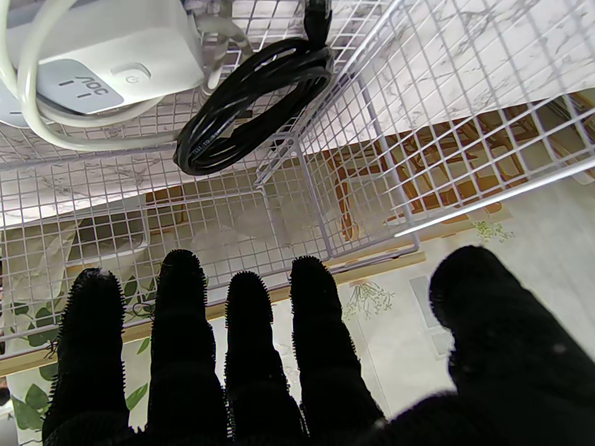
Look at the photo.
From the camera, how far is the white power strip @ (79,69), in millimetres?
approx. 137 millimetres
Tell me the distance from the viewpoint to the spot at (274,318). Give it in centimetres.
approx. 64.4 centimetres
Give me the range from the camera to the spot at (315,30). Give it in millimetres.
approx. 175 millimetres
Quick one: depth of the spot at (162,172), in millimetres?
approx. 420 millimetres
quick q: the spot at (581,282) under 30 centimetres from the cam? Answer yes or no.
no
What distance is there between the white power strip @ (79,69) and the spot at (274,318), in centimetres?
approx. 56.7 centimetres
